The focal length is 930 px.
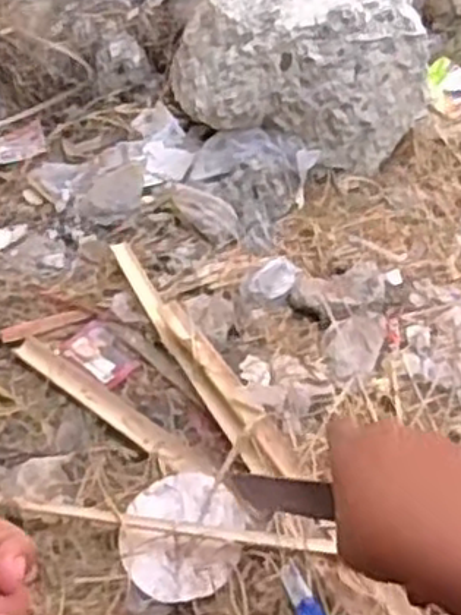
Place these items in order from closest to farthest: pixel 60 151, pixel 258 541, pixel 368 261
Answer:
pixel 258 541, pixel 368 261, pixel 60 151

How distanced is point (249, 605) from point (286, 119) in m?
0.63

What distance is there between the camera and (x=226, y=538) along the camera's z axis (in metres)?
0.92

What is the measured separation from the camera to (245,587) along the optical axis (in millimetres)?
892

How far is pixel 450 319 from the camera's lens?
3.604 feet

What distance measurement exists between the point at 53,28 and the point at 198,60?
222mm

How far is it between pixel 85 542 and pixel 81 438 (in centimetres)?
12.0

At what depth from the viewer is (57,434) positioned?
1.02 m

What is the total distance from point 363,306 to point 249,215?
202 millimetres

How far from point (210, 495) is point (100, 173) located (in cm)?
51.5

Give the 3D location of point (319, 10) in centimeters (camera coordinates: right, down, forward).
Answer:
(11.3, -37.3, 114.8)

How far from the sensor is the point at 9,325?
1120mm

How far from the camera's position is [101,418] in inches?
40.32

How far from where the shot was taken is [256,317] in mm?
1120

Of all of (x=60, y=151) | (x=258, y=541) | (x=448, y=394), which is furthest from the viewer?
(x=60, y=151)

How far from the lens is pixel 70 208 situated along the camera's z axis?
124.8 cm

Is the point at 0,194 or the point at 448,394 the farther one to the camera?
the point at 0,194

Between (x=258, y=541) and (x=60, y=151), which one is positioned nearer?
(x=258, y=541)

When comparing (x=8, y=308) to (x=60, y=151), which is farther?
(x=60, y=151)

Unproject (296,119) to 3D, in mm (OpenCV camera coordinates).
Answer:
(87, -249, 1220)

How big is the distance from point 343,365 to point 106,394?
0.27m

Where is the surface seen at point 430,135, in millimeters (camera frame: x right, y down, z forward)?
(279, -240, 1290)

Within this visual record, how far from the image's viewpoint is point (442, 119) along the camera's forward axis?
131.0 cm
